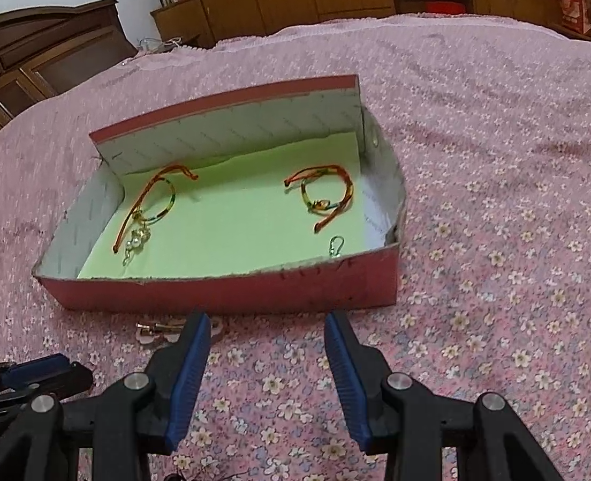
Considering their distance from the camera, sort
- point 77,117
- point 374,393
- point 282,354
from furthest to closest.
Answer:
1. point 77,117
2. point 282,354
3. point 374,393

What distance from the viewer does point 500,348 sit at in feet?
0.479

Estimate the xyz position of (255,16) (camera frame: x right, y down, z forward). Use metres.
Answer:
(-0.230, -1.479, 1.800)

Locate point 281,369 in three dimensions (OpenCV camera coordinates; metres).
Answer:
(-0.007, 0.071, 0.172)

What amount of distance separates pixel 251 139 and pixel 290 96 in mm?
58

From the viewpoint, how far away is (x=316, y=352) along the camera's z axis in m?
0.177

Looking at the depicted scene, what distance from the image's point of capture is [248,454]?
0.139 meters

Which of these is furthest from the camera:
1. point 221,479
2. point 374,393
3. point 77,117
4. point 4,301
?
point 77,117

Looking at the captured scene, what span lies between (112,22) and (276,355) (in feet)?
6.692

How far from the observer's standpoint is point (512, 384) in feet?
0.427

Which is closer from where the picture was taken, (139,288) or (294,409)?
(294,409)

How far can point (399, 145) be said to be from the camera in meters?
0.298

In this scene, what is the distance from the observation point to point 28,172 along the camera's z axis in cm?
48.4

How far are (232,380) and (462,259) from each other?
0.158 meters

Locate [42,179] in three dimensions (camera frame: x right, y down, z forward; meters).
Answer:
(-0.455, -0.110, 0.458)

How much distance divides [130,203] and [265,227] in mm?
170

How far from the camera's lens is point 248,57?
58.8cm

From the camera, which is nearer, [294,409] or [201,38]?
[294,409]

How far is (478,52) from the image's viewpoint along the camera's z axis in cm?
39.8

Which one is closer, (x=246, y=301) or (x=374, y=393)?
(x=374, y=393)

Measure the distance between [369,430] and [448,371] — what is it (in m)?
0.106

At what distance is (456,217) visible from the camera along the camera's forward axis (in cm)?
21.5

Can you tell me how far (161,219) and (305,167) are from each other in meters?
0.142
